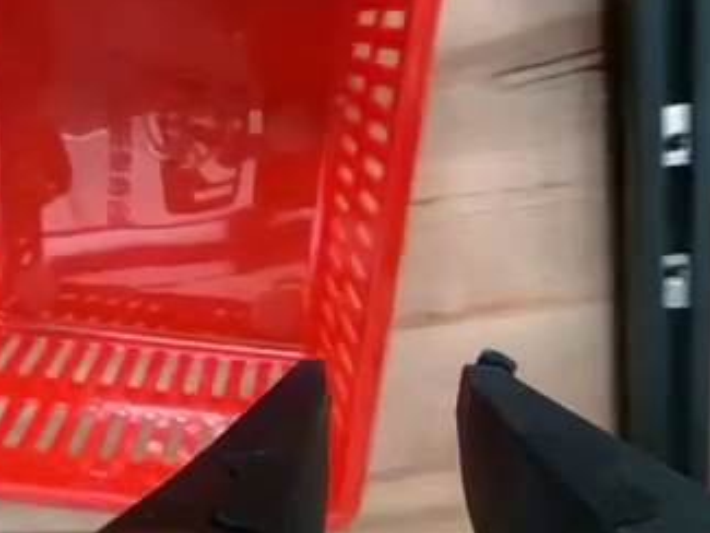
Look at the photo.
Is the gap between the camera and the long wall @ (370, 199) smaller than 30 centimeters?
Yes.

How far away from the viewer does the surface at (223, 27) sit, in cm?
Roughly 17.5 centimeters.

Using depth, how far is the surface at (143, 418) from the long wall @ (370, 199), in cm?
Roughly 7.8 centimeters.

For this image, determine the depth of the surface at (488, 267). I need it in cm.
Roughly 19.9 centimeters.

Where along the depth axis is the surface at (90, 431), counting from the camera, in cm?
Roughly 16.3 centimeters.

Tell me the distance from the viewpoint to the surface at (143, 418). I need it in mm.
Roughly 169 millimeters.

